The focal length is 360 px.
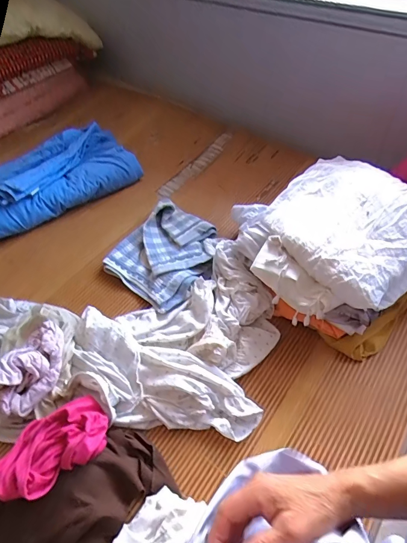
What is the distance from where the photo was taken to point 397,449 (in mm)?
599

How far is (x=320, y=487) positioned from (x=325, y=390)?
0.36m

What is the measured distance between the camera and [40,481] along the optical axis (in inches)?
21.17

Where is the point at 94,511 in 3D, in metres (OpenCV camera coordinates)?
(-0.163, 0.360, 0.546)

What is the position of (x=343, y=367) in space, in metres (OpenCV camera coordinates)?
(0.269, 0.184, 0.694)

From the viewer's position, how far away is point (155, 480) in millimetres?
588

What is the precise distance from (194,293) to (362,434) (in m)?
0.40

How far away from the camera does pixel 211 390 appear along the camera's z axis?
0.65 meters

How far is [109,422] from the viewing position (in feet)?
2.05

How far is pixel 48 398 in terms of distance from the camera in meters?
0.65

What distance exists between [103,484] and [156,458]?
90mm

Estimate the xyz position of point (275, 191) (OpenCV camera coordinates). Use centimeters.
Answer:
(21.3, -23.5, 106.8)

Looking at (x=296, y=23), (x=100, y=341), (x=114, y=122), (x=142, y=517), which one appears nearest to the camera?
(x=142, y=517)

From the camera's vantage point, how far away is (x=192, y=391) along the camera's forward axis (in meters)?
0.64

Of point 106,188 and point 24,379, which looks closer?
point 24,379

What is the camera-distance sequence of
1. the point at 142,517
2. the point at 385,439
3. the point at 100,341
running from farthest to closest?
the point at 100,341 > the point at 385,439 > the point at 142,517

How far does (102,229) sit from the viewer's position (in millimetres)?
1017

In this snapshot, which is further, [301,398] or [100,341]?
[100,341]

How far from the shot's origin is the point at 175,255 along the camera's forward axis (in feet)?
2.88

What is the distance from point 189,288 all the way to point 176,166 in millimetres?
550

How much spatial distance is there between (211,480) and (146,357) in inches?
9.39

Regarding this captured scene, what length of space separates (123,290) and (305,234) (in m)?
0.43
